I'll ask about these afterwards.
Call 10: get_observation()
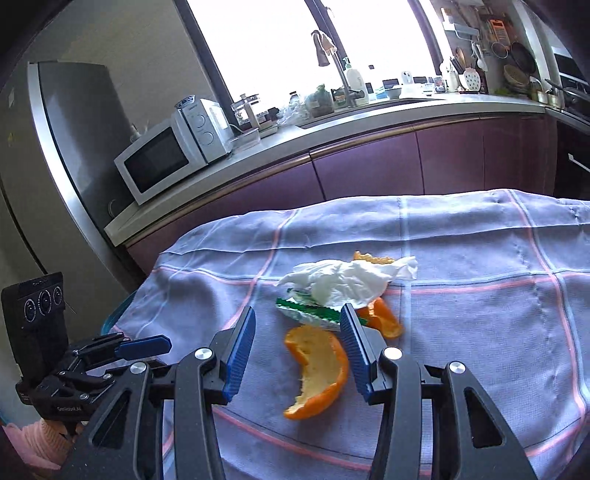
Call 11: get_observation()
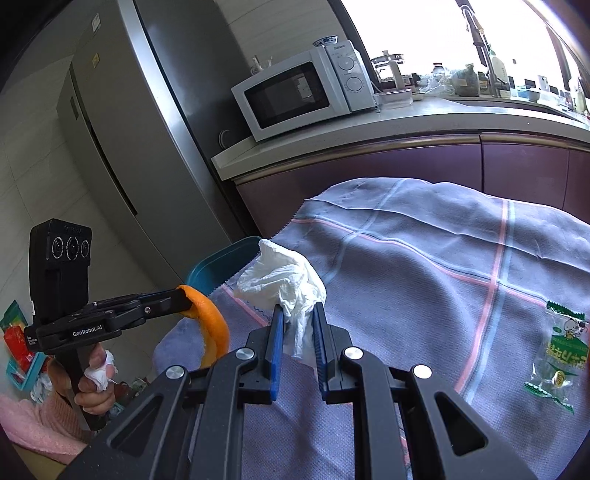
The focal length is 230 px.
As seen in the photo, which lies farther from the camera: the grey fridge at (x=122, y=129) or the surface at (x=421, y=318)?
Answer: The grey fridge at (x=122, y=129).
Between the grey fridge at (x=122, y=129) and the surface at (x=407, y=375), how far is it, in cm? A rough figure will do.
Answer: Approx. 93 cm.
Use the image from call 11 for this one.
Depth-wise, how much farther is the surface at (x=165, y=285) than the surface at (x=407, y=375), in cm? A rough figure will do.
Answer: Approx. 113 cm.
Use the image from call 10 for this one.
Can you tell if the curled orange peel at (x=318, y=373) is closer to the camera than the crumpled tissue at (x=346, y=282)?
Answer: Yes.
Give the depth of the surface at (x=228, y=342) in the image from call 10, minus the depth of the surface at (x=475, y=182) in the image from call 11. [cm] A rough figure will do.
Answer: -32 cm.
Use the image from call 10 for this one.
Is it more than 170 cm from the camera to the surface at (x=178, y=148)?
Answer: No.
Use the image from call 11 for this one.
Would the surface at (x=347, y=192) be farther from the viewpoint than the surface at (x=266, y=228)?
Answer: No.
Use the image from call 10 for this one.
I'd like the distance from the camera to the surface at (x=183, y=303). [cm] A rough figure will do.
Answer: Approx. 29 cm.
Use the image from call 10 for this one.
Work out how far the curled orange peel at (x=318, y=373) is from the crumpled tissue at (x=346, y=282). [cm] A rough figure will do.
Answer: Approx. 7 cm.
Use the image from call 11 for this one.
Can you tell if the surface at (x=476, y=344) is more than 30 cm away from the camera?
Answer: No.
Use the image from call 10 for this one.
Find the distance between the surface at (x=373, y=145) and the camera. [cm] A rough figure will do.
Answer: Approx. 56 cm.
